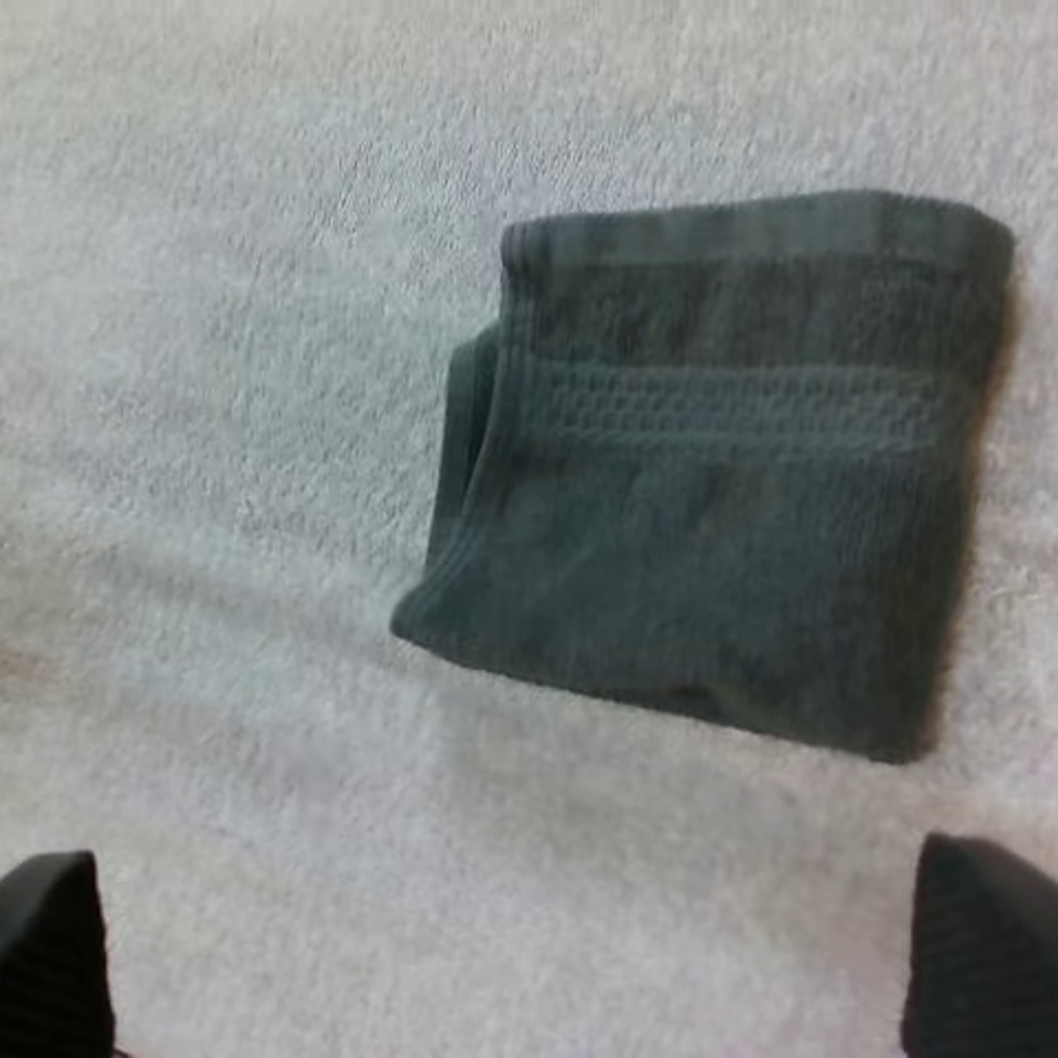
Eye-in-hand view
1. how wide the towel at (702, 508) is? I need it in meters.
Just about 0.162 m.
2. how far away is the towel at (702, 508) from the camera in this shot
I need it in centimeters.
Close to 38.5 cm.
